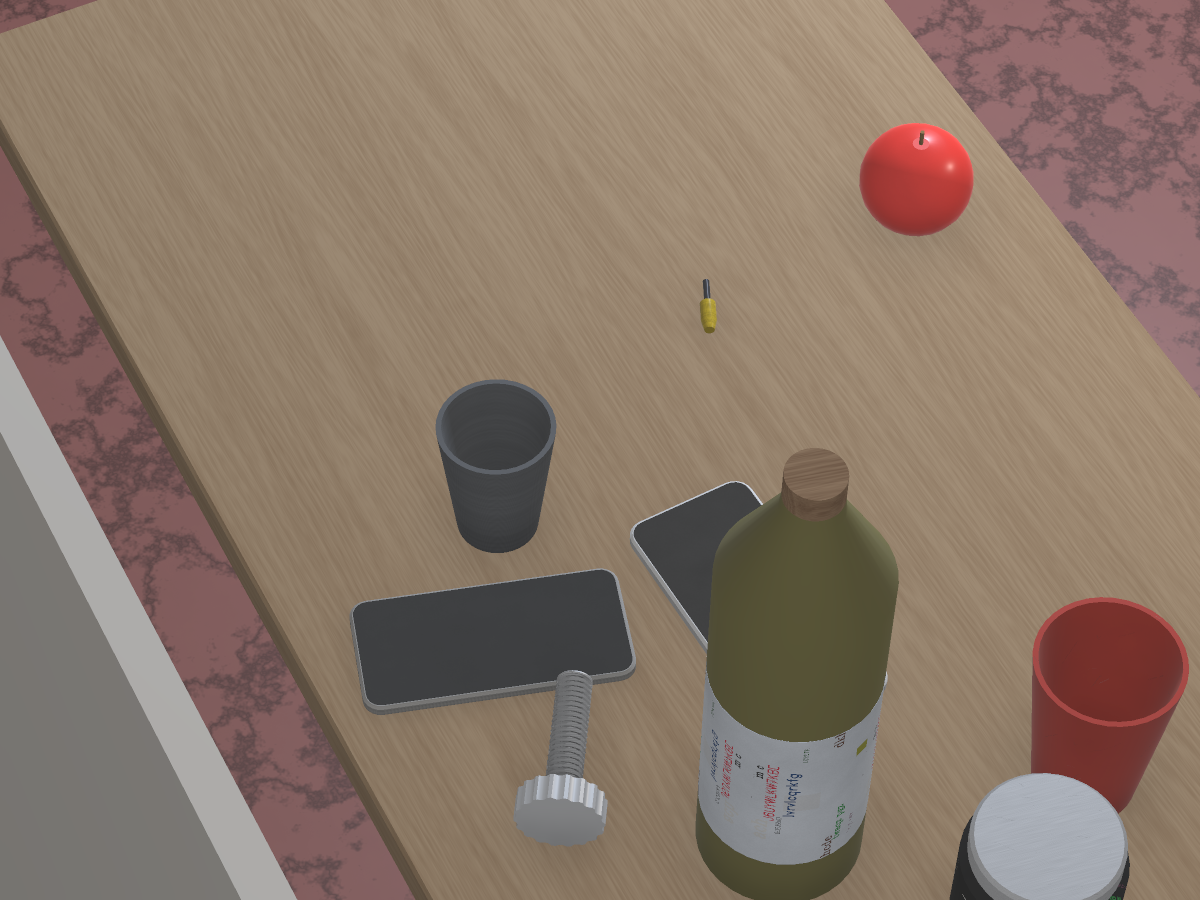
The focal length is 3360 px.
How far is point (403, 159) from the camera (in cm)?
205.8
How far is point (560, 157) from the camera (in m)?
2.06
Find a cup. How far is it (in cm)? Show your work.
Location: (1106, 683)
Opposite edges: (1059, 774), (1137, 604)
Apparent size = √((1137 - 1059)² + (774 - 604)²) = 187 px
Physical size ≈ 9.7 cm
Distance = focal length × physical size / apparent size = 3360 × 9.7 / 187 = 174.3 cm
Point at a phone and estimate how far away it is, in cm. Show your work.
Location: (490, 640)
Opposite edges: (356, 660), (627, 621)
Apparent size = √((627 - 356)² + (660 - 621)²) = 274 px
Physical size ≈ 15.0 cm
Distance = focal length × physical size / apparent size = 3360 × 15.0 / 274 = 183.9 cm
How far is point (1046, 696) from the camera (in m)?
1.69
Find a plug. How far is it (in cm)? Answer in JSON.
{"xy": [708, 309], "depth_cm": 197.5}
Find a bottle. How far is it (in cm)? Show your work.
Location: (794, 686)
Opposite edges: (706, 668), (884, 680)
Apparent size = √((884 - 706)² + (680 - 668)²) = 178 px
Physical size ≈ 8.6 cm
Distance = focal length × physical size / apparent size = 3360 × 8.6 / 178 = 162.3 cm
